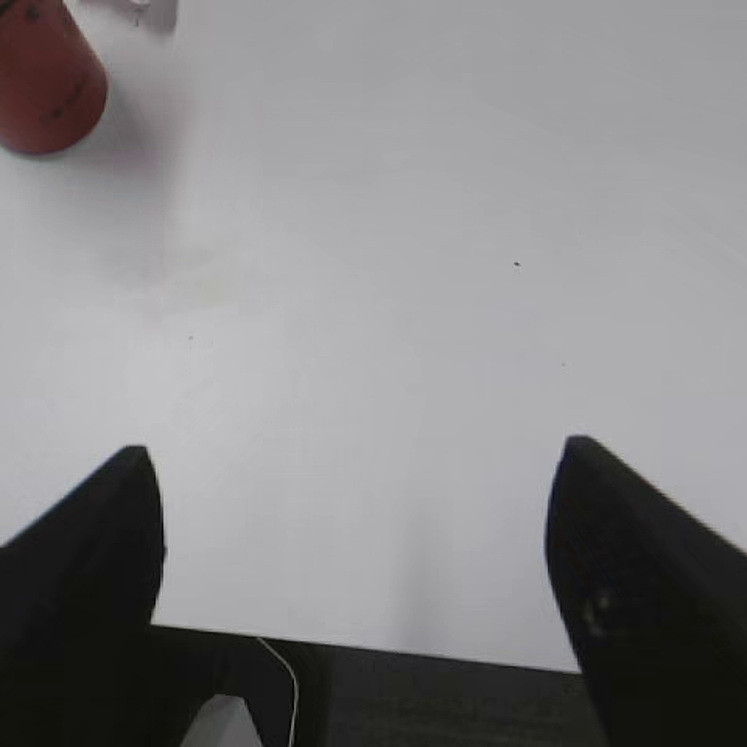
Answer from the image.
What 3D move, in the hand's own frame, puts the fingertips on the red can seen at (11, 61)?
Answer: Left by 11.2 cm, up by 5.3 cm and forward by 17.6 cm
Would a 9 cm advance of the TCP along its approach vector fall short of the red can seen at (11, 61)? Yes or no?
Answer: Yes
